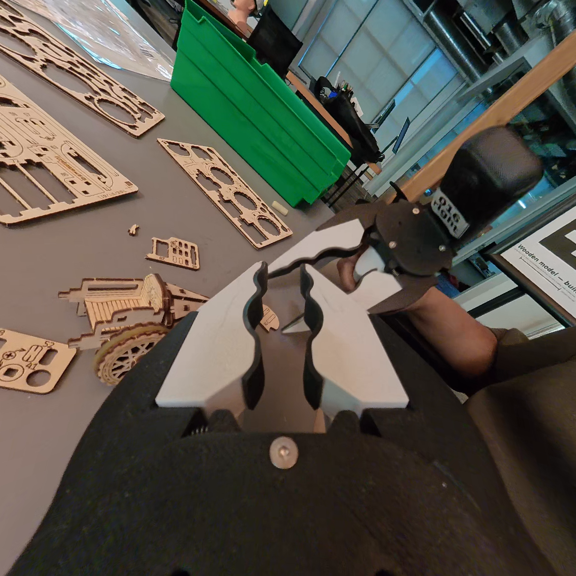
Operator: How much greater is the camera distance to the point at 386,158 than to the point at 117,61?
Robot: approx. 4472mm
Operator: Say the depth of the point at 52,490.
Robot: approx. 90mm
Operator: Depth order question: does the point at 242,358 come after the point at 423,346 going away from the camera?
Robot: no
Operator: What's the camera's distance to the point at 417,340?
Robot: approx. 365mm
